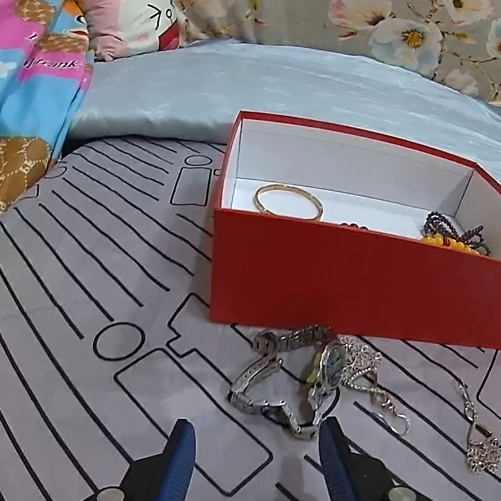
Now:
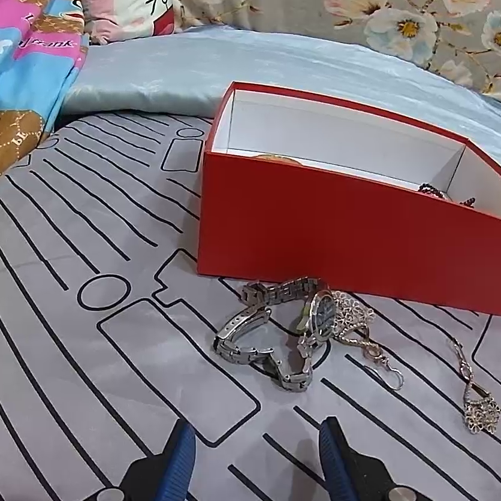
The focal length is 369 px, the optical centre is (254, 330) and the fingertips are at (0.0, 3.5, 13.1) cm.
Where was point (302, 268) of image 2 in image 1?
[313, 315]
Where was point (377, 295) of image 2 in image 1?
[385, 337]
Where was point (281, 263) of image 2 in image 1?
[292, 310]
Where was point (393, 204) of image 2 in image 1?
[402, 254]
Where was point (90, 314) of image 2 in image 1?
[107, 365]
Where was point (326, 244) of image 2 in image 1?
[337, 293]
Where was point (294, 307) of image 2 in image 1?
[305, 354]
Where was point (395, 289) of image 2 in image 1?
[402, 330]
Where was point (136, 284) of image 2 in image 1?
[150, 333]
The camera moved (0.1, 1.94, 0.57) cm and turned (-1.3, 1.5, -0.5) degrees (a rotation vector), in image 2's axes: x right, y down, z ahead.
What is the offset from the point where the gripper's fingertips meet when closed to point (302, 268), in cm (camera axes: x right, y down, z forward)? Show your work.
Same point in image 1: (313, 315)
Lens distortion: small
With the camera's turn undone = (313, 315) rotated by (1.3, -1.5, 0.5) degrees = (303, 307)
Parallax in y = 307 - 268 = 39 px
Pixels from centre = 307 - 330 = -23 px
Depth = (focal length * move down - pixels from centre * move ahead) / parallax = (369 * 1.94 - (-23) * 0.57) / 39 = (715.86 - (-13.11)) / 39 = 728.97 / 39 = 18.7 cm
Right of the camera = (x - centre x) * depth / focal length = (302 - 254) * 18.7 / 369 = 2.4 cm
Down from the camera = (y - centre y) * depth / focal length = (268 - 330) * 18.7 / 369 = -3.1 cm
From the fingertips = (right, down, depth) - fingertips = (2.4, -3.1, 18.7) - (0.0, 3.5, 13.1) = (2.4, -6.6, 5.6) cm
Would the fingertips close on that exact spot? no
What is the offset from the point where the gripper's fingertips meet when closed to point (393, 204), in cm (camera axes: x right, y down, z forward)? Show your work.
Same point in image 1: (402, 254)
Lens distortion: too large to triangulate
Depth by eye ≈ 14.8 cm
Right of the camera ≈ 6.1 cm
Down from the camera ≈ -5.5 cm
From the fingertips = (right, down, depth) - fingertips = (6.1, -5.5, 14.8) - (0.0, 3.5, 13.1) = (6.1, -9.0, 1.7) cm
Would the fingertips close on that exact spot? no
